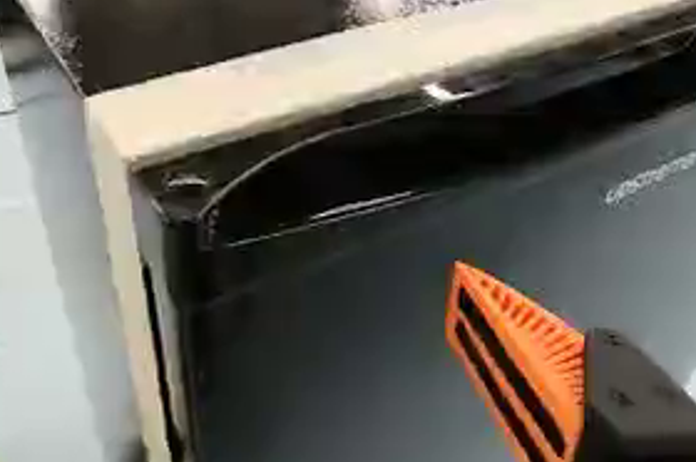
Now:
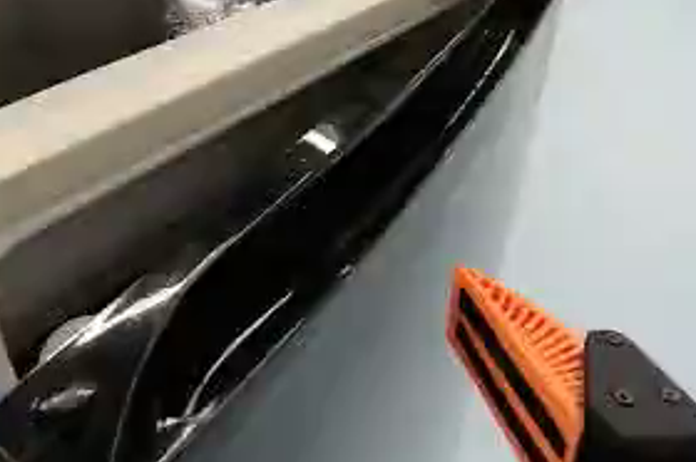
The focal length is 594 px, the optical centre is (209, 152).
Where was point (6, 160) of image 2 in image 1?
[276, 99]
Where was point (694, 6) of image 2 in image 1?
out of view
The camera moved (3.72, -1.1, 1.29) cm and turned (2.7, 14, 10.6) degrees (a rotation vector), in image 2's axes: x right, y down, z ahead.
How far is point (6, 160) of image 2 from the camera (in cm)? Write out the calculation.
In image 1: (276, 99)
Lens distortion: small
Corrected for the turn = (276, 99) rotated by (-2.7, -14, -10.6) degrees = (123, 129)
Parallax in x = 123 - 6 = 117 px
Pixels from centre = 123 - 209 = -86 px
Depth = (focal length * move right - pixels from centre * move ahead) / parallax = (594 * 3.72 - (-86) * 1.29) / 117 = (2209.68 - (-110.94)) / 117 = 2320.62 / 117 = 19.8 cm
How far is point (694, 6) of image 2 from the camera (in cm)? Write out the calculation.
In image 1: out of view, so can't triangulate
Estimated depth ≈ 240.0 cm
